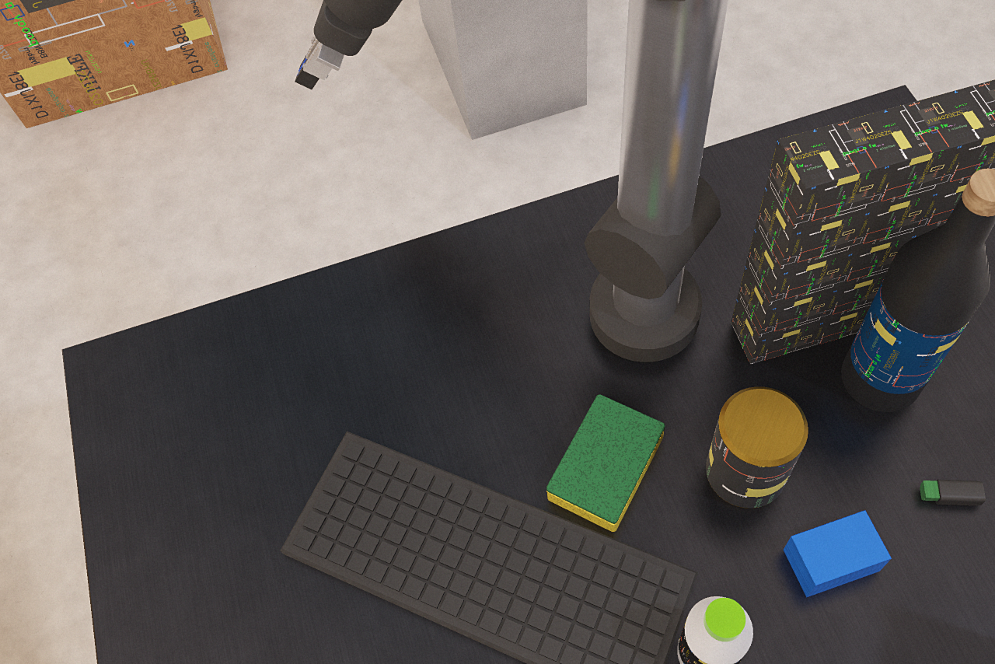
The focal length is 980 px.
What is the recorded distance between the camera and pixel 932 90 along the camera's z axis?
7.284ft

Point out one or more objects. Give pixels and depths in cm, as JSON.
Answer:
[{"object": "block", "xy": [836, 553], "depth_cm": 83.5}, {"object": "can", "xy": [755, 446], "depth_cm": 81.5}]

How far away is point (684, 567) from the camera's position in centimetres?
86.6

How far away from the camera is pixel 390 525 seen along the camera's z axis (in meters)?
0.903

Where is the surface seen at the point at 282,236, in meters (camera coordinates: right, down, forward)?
(-0.475, -0.210, 2.160)

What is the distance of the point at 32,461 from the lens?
76.17 inches

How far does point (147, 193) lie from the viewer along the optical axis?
2.251 metres

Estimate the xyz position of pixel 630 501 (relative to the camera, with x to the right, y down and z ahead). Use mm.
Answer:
(123, 156, 904)

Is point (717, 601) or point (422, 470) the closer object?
point (717, 601)

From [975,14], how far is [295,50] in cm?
164.4

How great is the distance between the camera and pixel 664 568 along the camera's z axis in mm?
867

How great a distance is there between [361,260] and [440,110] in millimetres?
1310

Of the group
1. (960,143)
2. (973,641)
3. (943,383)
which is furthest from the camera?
(943,383)

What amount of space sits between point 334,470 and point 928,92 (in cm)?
184.1

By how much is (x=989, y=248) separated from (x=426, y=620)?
68.6cm

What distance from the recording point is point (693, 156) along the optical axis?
0.750 metres

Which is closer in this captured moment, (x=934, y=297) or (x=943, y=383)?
(x=934, y=297)

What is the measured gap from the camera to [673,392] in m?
0.966
